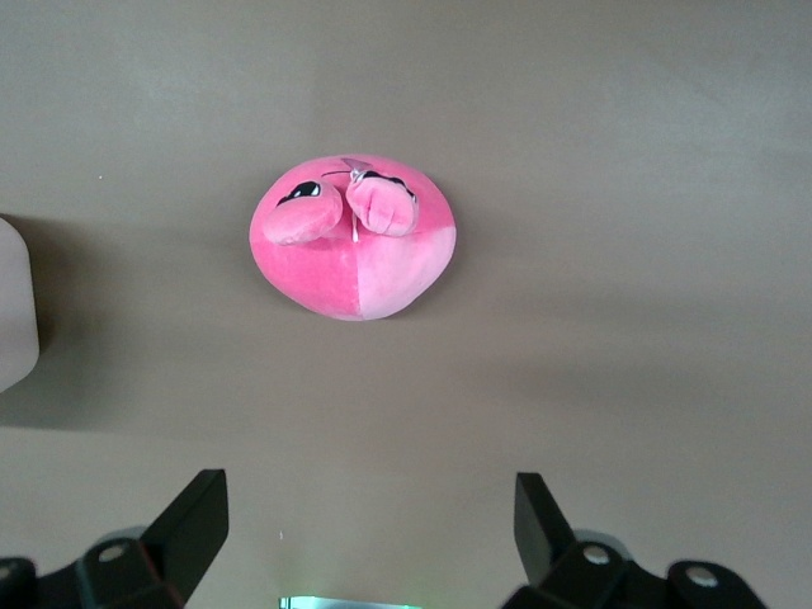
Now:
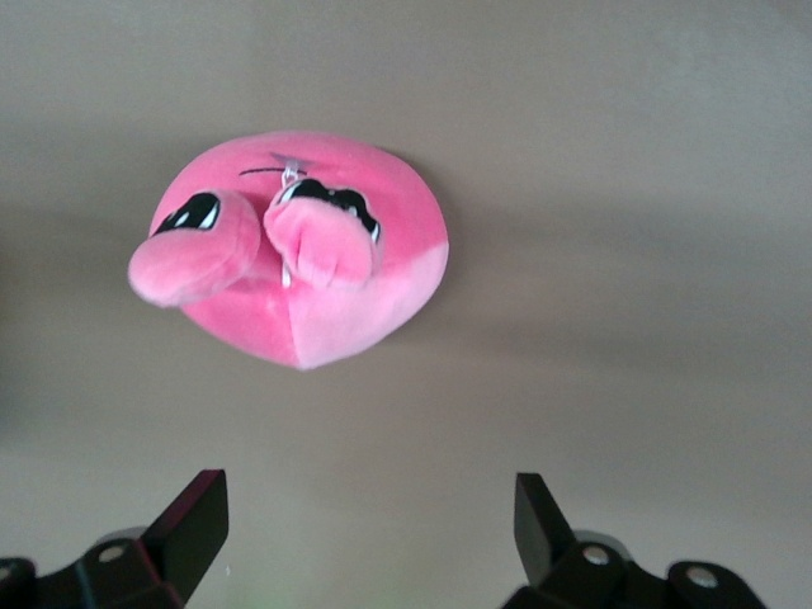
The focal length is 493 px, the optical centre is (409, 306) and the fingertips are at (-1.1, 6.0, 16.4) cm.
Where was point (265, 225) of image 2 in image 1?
[347, 196]
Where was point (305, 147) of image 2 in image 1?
[361, 158]
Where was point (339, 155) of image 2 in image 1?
[382, 164]
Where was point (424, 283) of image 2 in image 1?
[441, 253]
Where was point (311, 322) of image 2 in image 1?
[369, 269]
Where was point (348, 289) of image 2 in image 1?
[395, 244]
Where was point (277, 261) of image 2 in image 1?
[349, 226]
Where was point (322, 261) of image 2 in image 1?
[385, 211]
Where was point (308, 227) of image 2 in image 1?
[376, 192]
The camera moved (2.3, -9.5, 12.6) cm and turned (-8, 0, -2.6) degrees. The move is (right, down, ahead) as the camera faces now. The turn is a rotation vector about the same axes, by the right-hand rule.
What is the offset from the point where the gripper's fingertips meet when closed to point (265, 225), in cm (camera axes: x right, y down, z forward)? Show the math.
Match in image 1: (347, 196)
Lens distortion: small
Without the rotation = (347, 196) rotated by (8, 0, 2.6) degrees = (351, 118)
Parallax in y = 118 - 225 = -107 px
Pixels from centre = 118 - 306 = -188 px
Depth = (focal length × move down - pixels from centre × move ahead) / parallax = (493 × (-9.5) - (-188) × 12.6) / (-107) = (-4683.5 - (-2368.8)) / (-107) = -2314.7 / (-107) = 21.6 cm
Right of the camera = (x - centre x) × depth / focal length = (265 - 409) × 21.6 / 493 = -6.3 cm
Down from the camera = (y - centre y) × depth / focal length = (225 - 306) × 21.6 / 493 = -3.5 cm
Offset = (right, down, depth) - fingertips = (-6.3, -3.5, 21.6) - (-1.1, 6.0, 16.4) = (-5.2, -9.5, 5.2) cm
Between the fingers? no
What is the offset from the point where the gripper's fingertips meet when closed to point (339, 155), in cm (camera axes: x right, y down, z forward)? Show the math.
Match in image 1: (382, 164)
Lens distortion: small
Without the rotation = (382, 164) rotated by (8, 0, 2.6) degrees = (389, 85)
Parallax in y = 85 - 155 = -70 px
Pixels from centre = 85 - 306 = -221 px
Depth = (focal length × move down - pixels from centre × move ahead) / parallax = (493 × (-9.5) - (-221) × 12.6) / (-70) = (-4683.5 - (-2784.6)) / (-70) = -1898.9 / (-70) = 27.1 cm
Right of the camera = (x - centre x) × depth / focal length = (339 - 409) × 27.1 / 493 = -3.8 cm
Down from the camera = (y - centre y) × depth / focal length = (155 - 306) × 27.1 / 493 = -8.3 cm
Offset = (right, down, depth) - fingertips = (-3.8, -8.3, 27.1) - (-1.1, 6.0, 16.4) = (-2.7, -14.3, 10.7) cm
Between the fingers? no
